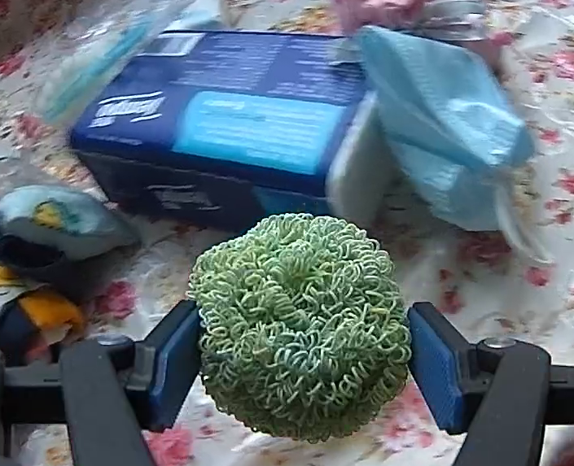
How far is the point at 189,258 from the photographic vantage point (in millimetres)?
301

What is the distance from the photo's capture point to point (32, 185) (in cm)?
30.7

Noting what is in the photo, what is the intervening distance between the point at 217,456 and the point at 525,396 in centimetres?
18.4

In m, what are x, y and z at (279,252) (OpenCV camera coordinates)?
(-0.002, 0.004, 0.139)

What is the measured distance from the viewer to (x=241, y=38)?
29.7 cm

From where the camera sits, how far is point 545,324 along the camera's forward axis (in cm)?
22.8

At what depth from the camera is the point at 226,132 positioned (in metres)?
0.258

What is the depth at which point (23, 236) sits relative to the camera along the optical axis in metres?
0.269

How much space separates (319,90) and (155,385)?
18.6cm

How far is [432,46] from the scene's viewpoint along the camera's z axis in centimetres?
24.1

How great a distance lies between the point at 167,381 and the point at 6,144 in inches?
14.74

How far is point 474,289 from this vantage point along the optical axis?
0.246 m

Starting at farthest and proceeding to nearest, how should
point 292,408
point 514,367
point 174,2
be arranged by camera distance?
point 174,2 → point 292,408 → point 514,367

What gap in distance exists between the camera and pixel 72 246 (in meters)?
0.285

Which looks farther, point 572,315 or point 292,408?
point 572,315

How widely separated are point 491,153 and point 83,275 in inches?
7.93

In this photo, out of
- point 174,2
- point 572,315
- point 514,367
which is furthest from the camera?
point 174,2

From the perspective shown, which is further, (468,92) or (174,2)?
(174,2)

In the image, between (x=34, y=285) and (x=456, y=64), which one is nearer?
(x=456, y=64)

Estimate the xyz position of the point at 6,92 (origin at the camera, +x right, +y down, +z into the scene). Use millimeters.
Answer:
(-235, -112, 458)

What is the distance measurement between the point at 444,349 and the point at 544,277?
158 mm

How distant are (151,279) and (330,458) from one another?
5.17 inches

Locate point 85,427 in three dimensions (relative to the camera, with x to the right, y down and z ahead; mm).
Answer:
(-25, 25, 71)
